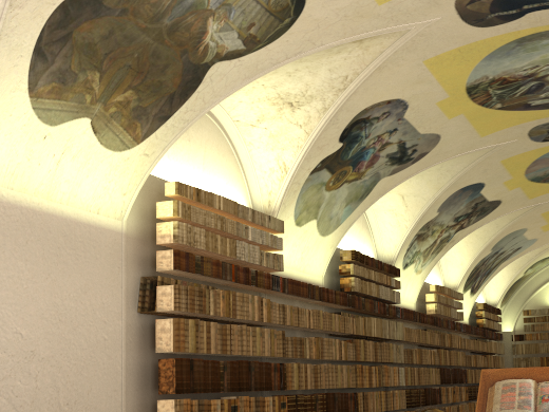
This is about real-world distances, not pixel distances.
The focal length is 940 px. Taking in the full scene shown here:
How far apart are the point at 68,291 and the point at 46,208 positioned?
1046 mm

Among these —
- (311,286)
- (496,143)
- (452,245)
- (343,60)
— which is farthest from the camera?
(452,245)

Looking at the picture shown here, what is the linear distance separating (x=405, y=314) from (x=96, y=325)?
1326 centimetres

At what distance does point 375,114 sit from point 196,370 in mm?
6206

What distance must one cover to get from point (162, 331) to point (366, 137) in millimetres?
6475

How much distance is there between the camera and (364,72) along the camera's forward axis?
15321 millimetres

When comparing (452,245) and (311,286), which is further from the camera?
(452,245)

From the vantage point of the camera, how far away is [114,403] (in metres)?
12.3

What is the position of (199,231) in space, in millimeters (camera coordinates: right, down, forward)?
(-1089, 380, 13780)

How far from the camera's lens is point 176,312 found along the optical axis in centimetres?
1328

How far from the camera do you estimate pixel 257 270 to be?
614 inches

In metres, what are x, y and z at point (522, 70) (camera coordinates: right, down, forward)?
(4.55, -2.49, 16.96)

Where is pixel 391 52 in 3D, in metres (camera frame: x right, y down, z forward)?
(1.87, -2.46, 14.96)

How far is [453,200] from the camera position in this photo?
24.2 metres

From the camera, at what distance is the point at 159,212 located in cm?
1335

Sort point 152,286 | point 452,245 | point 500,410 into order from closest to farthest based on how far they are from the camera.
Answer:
point 500,410 < point 152,286 < point 452,245

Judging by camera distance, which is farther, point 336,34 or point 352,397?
point 352,397

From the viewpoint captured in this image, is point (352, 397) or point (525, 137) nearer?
point (352, 397)

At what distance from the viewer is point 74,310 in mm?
11734

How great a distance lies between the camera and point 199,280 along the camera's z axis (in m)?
15.0

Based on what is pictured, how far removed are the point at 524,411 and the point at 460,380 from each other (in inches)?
810

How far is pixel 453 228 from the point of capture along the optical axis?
86.6 feet

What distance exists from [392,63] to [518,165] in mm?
9318
